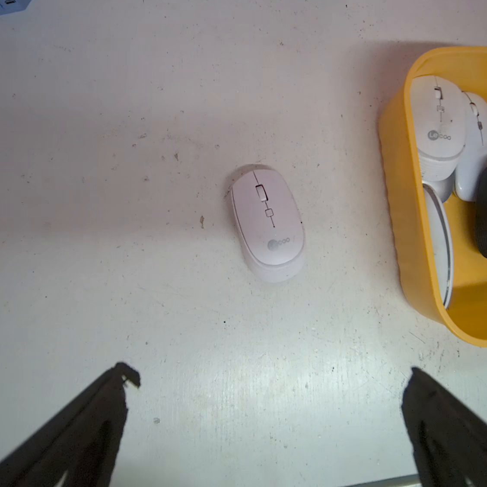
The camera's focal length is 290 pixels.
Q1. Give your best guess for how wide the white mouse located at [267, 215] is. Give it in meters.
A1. roughly 0.057 m

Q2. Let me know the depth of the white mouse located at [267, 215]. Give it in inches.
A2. roughly 10.1 in

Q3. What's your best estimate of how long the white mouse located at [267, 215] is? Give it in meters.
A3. roughly 0.099 m

